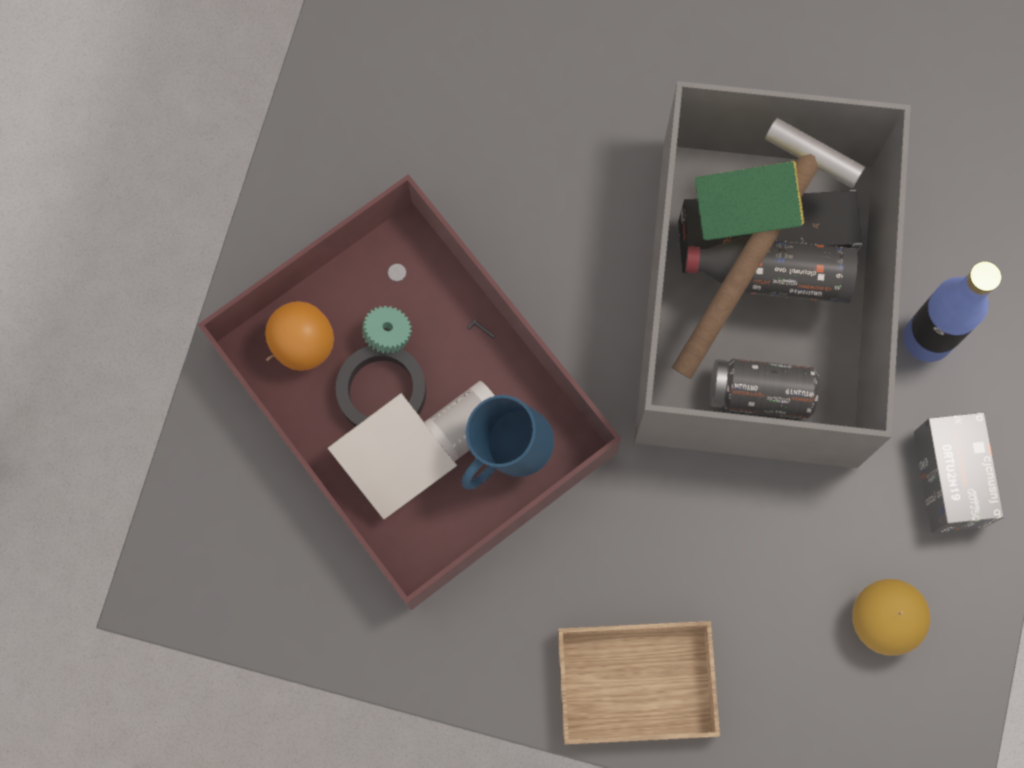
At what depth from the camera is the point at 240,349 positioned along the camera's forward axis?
1.80m

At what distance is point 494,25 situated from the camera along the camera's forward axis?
6.242 feet

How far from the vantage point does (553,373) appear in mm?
1766

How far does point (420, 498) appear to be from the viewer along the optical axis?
175.3 centimetres

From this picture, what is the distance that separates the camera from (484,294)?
181.3 cm

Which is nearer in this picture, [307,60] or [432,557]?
[432,557]

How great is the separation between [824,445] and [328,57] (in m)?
0.78

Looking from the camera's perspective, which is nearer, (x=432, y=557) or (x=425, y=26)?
(x=432, y=557)

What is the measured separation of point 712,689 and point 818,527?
229 millimetres

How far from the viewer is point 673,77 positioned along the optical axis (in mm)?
1883

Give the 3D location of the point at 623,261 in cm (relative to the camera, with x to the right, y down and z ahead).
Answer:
(13.4, -14.7, 182.4)

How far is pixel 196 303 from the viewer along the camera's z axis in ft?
9.11

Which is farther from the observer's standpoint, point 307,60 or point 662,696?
point 307,60

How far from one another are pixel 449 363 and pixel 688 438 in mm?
297

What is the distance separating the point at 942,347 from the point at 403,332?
61.8 centimetres

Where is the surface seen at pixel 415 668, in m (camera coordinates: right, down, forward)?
(-0.109, 0.320, 1.708)

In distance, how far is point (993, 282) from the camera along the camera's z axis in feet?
5.16
